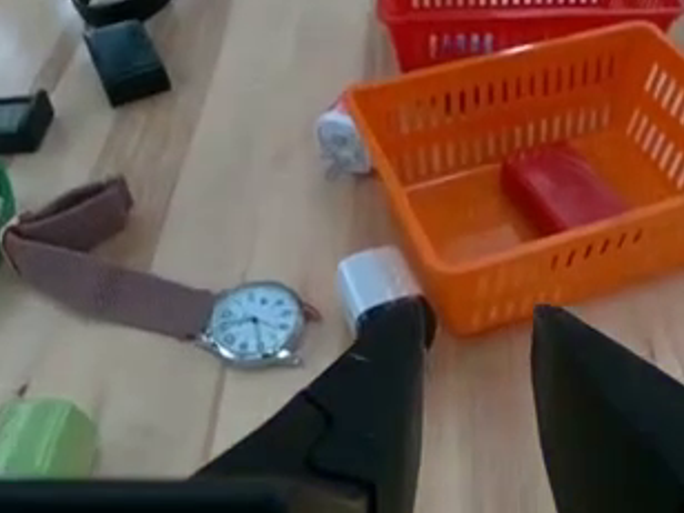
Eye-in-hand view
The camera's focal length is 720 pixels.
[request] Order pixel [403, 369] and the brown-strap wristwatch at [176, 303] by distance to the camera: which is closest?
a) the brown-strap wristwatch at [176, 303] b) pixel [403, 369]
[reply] b
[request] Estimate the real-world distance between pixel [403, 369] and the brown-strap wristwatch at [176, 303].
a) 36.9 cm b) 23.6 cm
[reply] b
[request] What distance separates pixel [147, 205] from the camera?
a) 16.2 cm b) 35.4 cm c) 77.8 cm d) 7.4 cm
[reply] b
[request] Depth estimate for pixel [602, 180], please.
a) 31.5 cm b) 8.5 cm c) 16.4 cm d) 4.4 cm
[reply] a
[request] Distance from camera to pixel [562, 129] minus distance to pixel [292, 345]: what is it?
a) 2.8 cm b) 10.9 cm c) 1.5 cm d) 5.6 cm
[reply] d
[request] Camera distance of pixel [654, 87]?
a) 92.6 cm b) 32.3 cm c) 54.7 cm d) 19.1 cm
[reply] b
